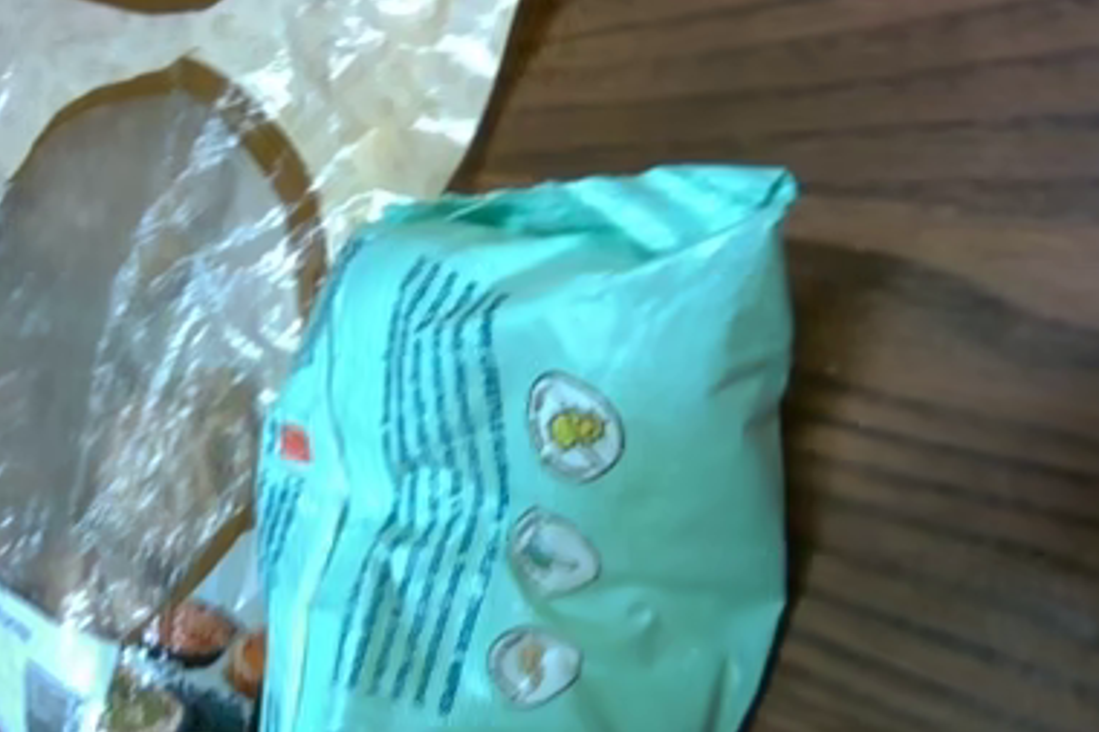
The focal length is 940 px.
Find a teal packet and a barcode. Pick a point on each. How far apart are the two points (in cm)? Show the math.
Teal packet: at (524, 464), depth ≈ 10.3 cm
Barcode: at (47, 695), depth ≈ 16.7 cm
Offset across the image ≈ 9.1 cm
Depth offset = 16.7 - 10.3 = 6.4 cm
Straight-line distance = √(offset across the image² + depth offset²) = √(9.1² + 6.4²) = 11.1 cm
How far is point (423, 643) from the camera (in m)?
0.111
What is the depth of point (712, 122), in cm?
12.8
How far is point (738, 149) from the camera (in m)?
0.126
